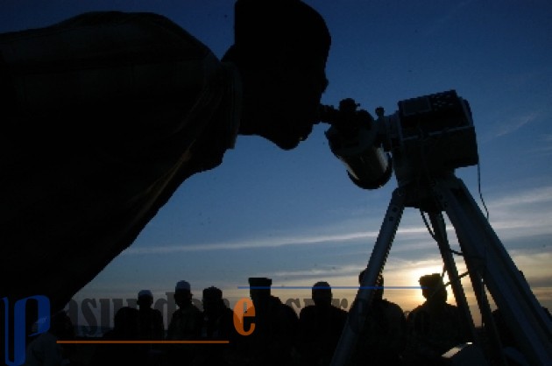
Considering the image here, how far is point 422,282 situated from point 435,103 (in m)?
3.86

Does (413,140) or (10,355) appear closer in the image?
(10,355)

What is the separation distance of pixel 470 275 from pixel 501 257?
312 millimetres

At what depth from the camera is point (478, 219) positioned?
8.37 ft

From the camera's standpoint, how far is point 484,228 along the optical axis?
2492mm

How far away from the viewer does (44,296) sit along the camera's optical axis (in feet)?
2.51

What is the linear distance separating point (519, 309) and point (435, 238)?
40.2 inches

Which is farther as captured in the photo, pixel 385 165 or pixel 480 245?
pixel 385 165

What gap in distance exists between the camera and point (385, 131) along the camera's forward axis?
9.48ft

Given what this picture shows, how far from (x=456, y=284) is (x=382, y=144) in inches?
52.4

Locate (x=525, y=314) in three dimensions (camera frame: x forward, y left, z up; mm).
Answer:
(2174, -1407, -744)

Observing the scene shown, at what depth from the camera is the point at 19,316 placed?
0.72 meters

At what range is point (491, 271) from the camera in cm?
233

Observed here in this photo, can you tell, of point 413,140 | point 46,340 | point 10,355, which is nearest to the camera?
point 10,355

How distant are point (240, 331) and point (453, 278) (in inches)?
118

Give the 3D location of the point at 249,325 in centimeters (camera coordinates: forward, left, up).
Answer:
(484, 34, -179)

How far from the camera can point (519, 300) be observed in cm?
222

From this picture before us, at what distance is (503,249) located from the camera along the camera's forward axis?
2365 mm

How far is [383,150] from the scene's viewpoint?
3025mm

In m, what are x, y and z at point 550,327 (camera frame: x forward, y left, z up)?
(2.10, -1.49, -0.78)

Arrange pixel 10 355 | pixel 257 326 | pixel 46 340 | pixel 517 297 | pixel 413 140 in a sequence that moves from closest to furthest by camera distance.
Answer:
pixel 10 355 < pixel 517 297 < pixel 413 140 < pixel 257 326 < pixel 46 340

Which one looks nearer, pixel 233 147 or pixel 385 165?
pixel 233 147

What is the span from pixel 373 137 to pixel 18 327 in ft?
8.08
